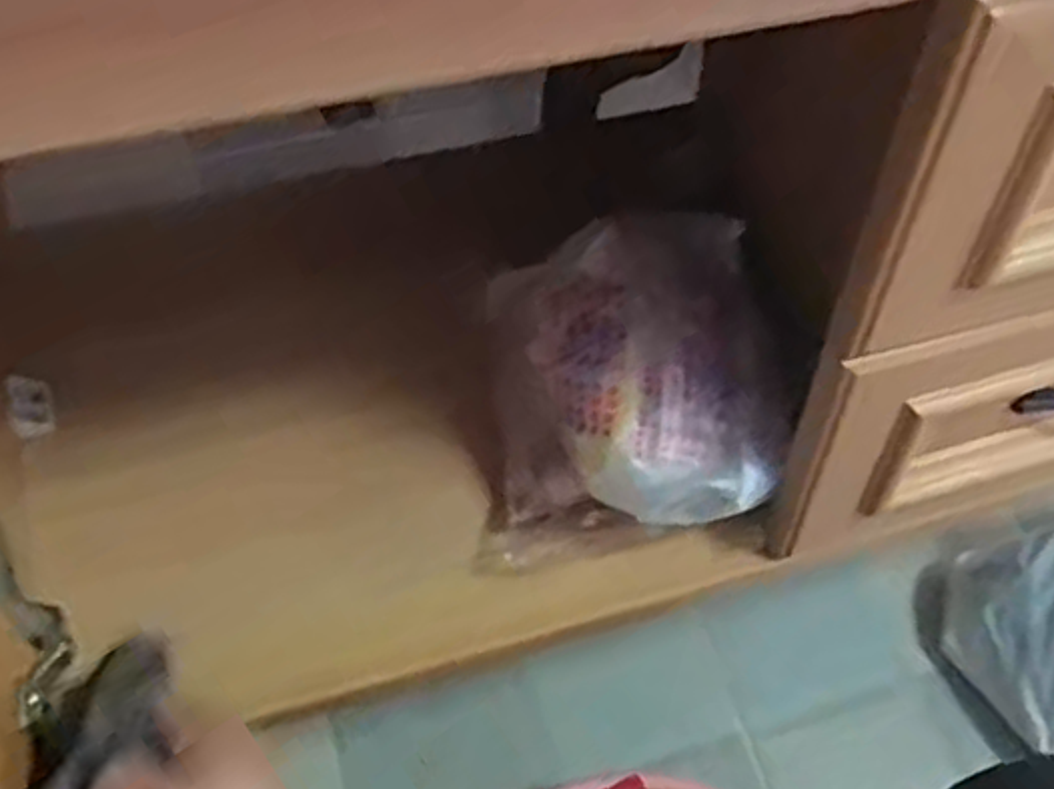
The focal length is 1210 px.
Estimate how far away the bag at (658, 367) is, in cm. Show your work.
Edges: (647, 212), (649, 536)
True size ≈ 17.0 cm
Size in the image = √((649 - 647)² + (536 - 212)²) = 324 px
Distance from the camera = focal length · true size / size in the image = 1210 · 17.0 / 324 = 63.5 cm
